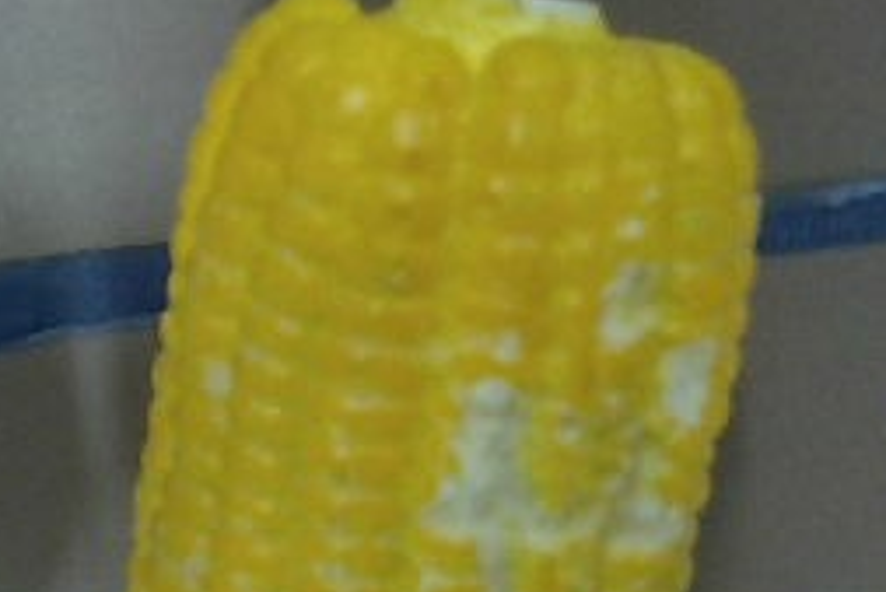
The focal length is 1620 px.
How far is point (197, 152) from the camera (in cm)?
15.0
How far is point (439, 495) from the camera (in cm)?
13.0
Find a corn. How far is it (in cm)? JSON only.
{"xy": [464, 239], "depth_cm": 12.9}
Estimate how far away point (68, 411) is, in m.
0.178
